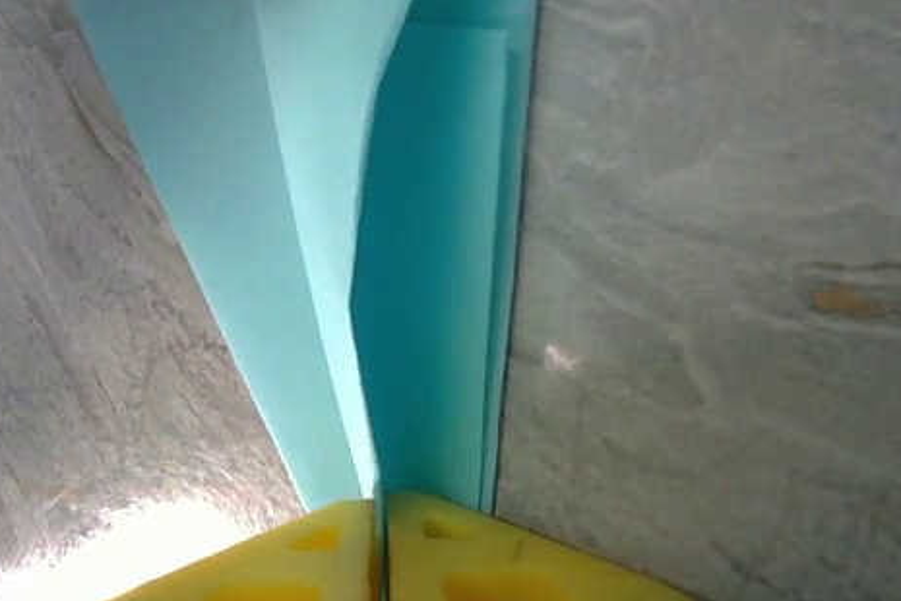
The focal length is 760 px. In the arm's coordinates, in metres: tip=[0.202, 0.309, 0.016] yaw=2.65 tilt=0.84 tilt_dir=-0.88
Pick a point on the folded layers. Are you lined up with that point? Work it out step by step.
Folded layers: at (316, 111)
Where the gripper would land if it went straight down: (408, 521)
Error right in the picture ≈ -0.011 m
Error up in the picture ≈ 0.052 m
Picture right, in the arm's axes = (cos(yaw), sin(yaw)) = (cos(2.65), sin(2.65)) = (-0.882, 0.472)
Picture up, in the arm's axes = (-sin(yaw), cos(yaw)) = (-0.472, -0.882)
Move = error right × picture right + error up × picture up = -0.011 × (-0.882, 0.472) + 0.052 × (-0.472, -0.882) = (-0.015, -0.051) m
Target = tip + move = (0.202, 0.309) + (-0.015, -0.051) = (0.187, 0.258) m
Length of the move = √((-0.015)² + (-0.051)²) = 0.053 m
Lined up (within 0.02 m)? 0.053 ≥ 0.02, so no
